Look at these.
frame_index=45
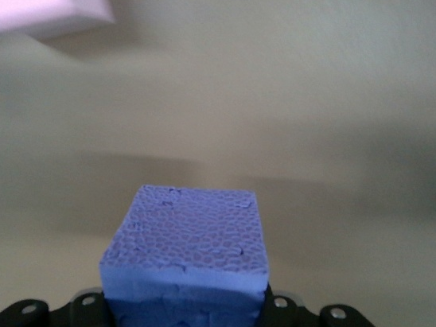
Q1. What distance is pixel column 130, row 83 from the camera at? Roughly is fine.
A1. 22 cm.

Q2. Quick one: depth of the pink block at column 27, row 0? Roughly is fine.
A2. 15 cm.

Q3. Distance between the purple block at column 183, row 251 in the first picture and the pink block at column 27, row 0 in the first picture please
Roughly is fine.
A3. 14 cm.

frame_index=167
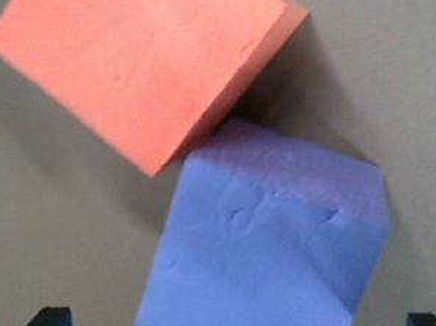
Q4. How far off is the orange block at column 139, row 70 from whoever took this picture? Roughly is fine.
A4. 15 cm.

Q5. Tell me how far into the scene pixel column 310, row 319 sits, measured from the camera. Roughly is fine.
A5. 16 cm.

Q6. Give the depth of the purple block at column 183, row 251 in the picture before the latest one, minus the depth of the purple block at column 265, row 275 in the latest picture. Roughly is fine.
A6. -3 cm.

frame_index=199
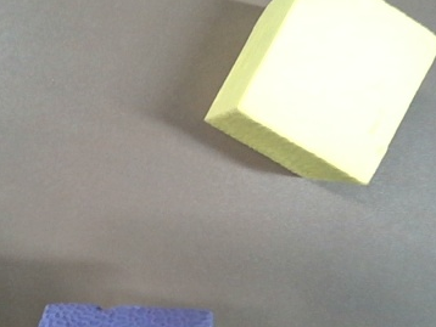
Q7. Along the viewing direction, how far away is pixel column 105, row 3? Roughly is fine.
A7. 22 cm.

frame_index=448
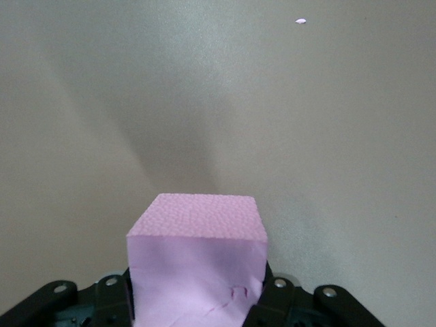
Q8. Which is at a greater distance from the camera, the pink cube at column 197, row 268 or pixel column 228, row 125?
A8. Pixel column 228, row 125.

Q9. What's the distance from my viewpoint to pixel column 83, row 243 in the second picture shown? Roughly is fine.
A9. 24 cm.

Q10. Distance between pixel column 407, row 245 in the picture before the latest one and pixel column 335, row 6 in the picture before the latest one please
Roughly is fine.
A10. 14 cm.

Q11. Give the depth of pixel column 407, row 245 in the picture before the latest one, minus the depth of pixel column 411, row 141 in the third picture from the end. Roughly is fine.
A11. 6 cm.

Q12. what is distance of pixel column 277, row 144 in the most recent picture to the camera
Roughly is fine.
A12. 26 cm.

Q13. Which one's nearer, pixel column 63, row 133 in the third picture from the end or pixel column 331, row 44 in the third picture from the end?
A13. Pixel column 331, row 44 in the third picture from the end.

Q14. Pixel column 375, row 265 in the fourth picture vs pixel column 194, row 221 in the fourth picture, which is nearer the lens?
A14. Pixel column 194, row 221 in the fourth picture.

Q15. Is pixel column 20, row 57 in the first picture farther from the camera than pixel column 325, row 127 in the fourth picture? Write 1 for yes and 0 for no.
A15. 0

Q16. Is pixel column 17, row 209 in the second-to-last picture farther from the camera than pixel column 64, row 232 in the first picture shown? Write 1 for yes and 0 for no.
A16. 0

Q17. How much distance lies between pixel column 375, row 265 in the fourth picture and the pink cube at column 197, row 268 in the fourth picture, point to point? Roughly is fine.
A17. 24 cm.

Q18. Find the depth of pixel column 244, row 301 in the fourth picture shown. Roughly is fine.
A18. 12 cm.

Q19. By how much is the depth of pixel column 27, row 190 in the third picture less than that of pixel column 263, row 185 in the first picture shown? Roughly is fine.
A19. 3 cm.

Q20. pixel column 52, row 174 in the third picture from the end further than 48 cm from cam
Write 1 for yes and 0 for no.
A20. 0

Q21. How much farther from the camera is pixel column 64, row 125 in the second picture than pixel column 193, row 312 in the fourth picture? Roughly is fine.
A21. 11 cm.

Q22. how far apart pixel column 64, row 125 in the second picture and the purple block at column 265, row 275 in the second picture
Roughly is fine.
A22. 11 cm.

